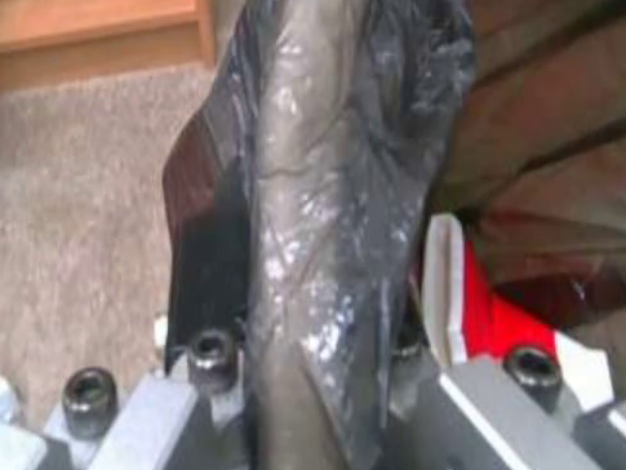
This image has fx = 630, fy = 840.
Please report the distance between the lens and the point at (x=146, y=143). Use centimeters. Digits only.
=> 76.0
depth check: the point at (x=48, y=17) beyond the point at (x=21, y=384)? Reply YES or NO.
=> YES
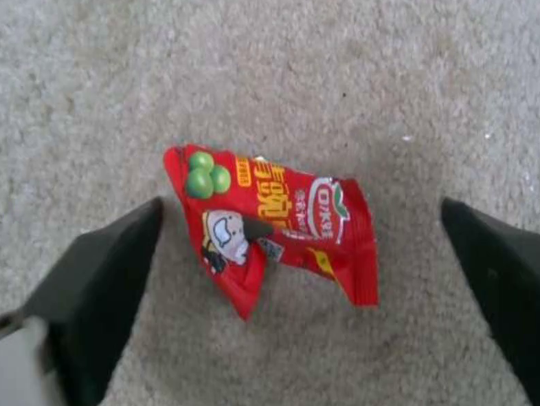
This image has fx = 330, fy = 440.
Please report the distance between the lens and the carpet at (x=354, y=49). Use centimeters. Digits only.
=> 13.7
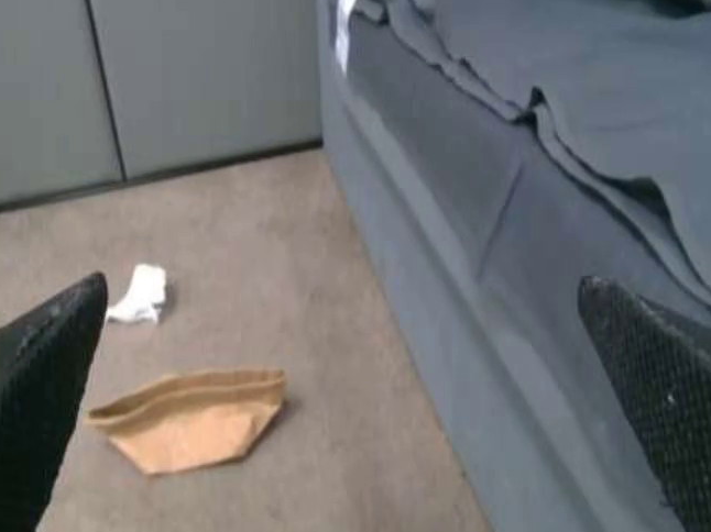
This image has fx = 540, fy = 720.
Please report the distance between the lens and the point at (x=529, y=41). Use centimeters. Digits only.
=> 40.6
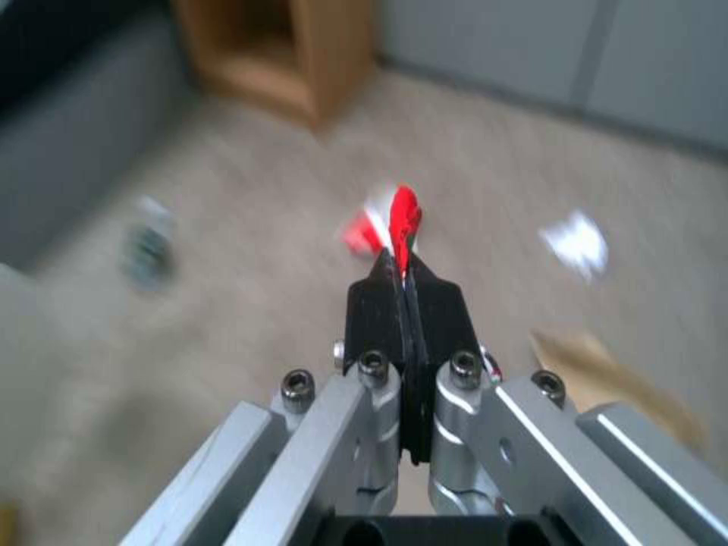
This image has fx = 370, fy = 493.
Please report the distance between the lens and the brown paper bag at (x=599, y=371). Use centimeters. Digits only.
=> 53.3
